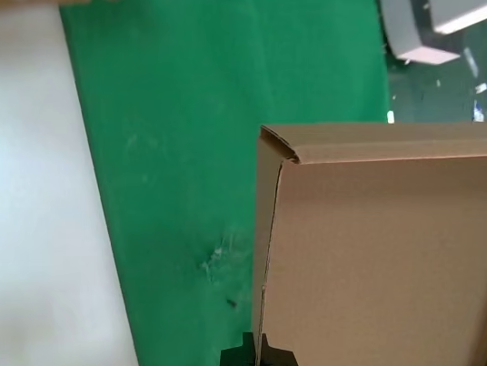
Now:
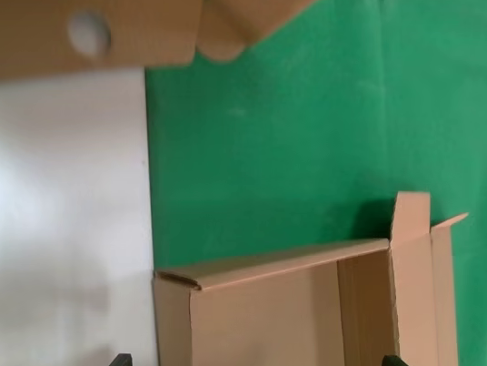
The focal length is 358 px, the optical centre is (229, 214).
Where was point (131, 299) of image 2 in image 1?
[75, 155]
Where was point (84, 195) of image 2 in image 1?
[32, 87]
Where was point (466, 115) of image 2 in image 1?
[339, 30]
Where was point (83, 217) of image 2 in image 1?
[34, 101]
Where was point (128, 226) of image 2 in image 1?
[66, 108]
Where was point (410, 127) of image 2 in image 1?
[285, 41]
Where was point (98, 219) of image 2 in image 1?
[44, 103]
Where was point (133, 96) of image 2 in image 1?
[54, 24]
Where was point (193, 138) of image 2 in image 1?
[103, 51]
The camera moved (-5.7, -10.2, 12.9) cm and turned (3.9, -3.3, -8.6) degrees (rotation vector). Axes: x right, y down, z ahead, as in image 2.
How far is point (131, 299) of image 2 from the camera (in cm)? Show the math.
In image 1: (75, 155)
Lens distortion: small
With the camera's turn undone = (75, 155) rotated by (-3.9, 3.3, 8.6) degrees = (109, 161)
Disparity in y = 161 − 299 = -138 px
Pixels from centre = 161 − 214 = -53 px
Depth = (focal length × move down − pixels from centre × move ahead) / disparity = (358 × (-10.2) − (-53) × 12.9) / (-138) = (-3651.6 − (-683.7)) / (-138) = -2967.9 / (-138) = 21.5 cm
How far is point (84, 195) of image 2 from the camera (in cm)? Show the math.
In image 1: (32, 87)
Lens distortion: small
With the camera's turn undone = (32, 87) rotated by (-3.9, 3.3, 8.6) degrees = (80, 92)
Disparity in y = 92 − 195 = -103 px
Pixels from centre = 92 − 214 = -122 px
Depth = (focal length × move down − pixels from centre × move ahead) / disparity = (358 × (-10.2) − (-122) × 12.9) / (-103) = (-3651.6 − (-1573.8)) / (-103) = -2077.8 / (-103) = 20.2 cm
